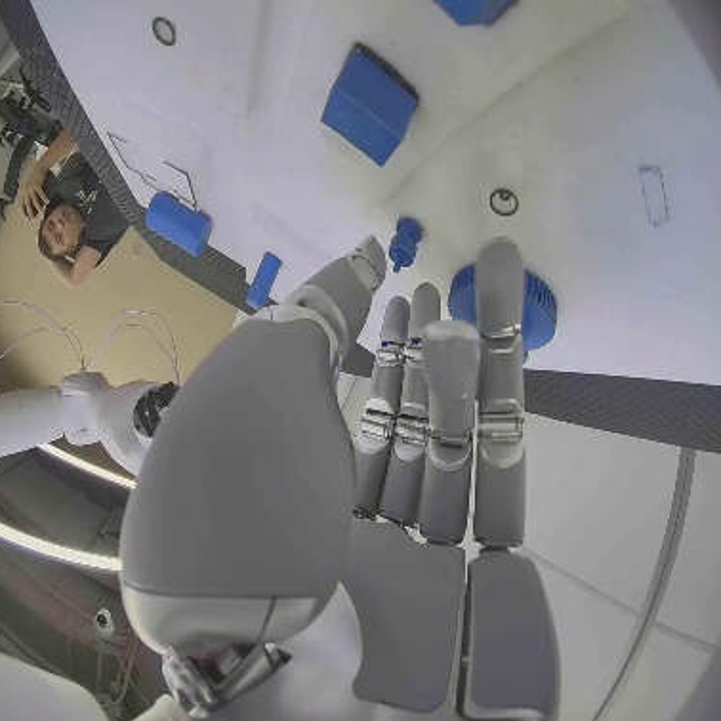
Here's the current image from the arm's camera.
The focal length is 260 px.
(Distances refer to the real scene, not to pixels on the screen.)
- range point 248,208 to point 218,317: 1733 mm
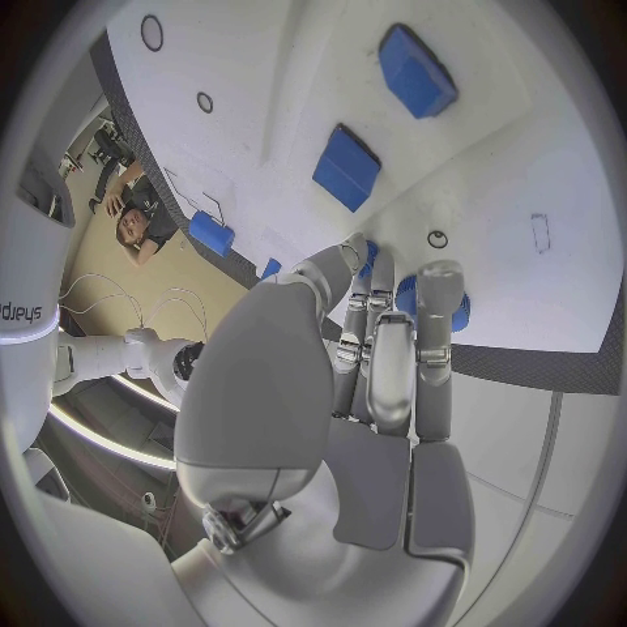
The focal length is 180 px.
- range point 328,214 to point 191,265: 1977 mm
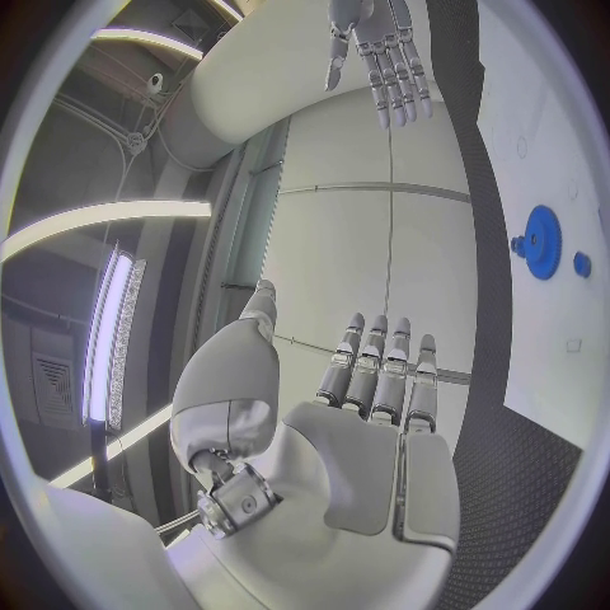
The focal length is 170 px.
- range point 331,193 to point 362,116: 620 mm
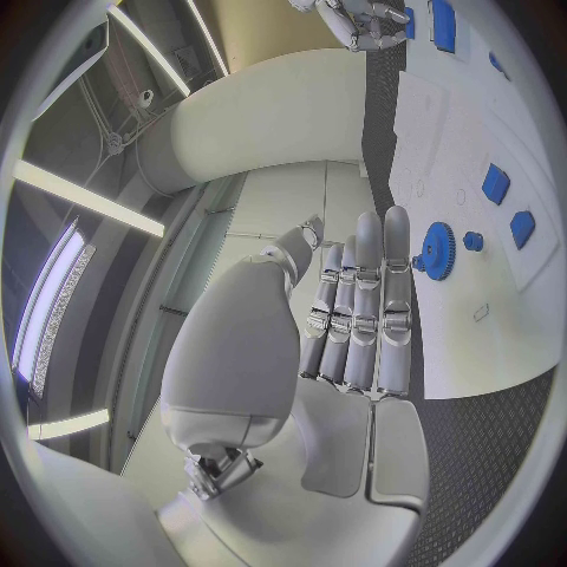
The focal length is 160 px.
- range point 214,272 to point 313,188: 1039 mm
